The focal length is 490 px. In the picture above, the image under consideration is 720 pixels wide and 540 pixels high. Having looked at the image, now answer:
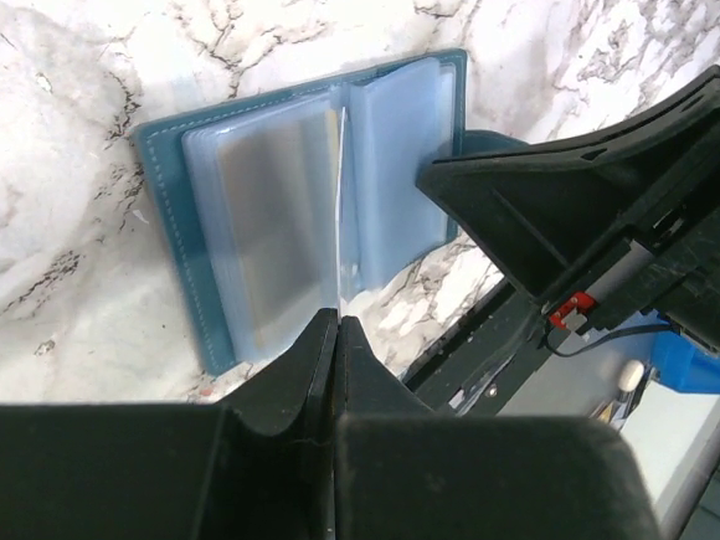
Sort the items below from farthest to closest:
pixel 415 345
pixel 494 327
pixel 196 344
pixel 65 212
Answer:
pixel 494 327, pixel 415 345, pixel 196 344, pixel 65 212

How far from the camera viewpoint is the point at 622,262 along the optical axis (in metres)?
0.178

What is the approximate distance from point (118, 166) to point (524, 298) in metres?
0.331

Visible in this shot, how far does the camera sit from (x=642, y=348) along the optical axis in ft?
2.404

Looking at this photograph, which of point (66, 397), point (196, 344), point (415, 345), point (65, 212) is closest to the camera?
point (65, 212)

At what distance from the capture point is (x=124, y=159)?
0.488 ft

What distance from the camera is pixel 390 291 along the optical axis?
26.7 cm

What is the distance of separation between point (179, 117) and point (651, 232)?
0.166m

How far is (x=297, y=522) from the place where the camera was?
67 mm

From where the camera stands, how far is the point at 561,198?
0.196 metres

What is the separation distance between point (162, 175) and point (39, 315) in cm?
5.7

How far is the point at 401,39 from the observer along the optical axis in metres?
0.206

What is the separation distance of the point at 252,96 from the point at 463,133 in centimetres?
12.3

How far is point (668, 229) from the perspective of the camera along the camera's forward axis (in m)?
0.172

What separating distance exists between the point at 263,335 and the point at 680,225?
160mm

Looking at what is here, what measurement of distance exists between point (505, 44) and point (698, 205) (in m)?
0.140

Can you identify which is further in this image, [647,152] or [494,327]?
[494,327]

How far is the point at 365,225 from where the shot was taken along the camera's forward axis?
222 mm

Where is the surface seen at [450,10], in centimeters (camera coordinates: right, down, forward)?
(4.1, -11.8, 22.0)

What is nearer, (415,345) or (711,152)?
(711,152)

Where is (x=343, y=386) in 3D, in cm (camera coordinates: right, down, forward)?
(-0.3, 2.1, 8.9)

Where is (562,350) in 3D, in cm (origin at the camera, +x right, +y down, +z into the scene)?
(20.8, 8.3, 49.8)

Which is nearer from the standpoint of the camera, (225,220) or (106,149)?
(106,149)
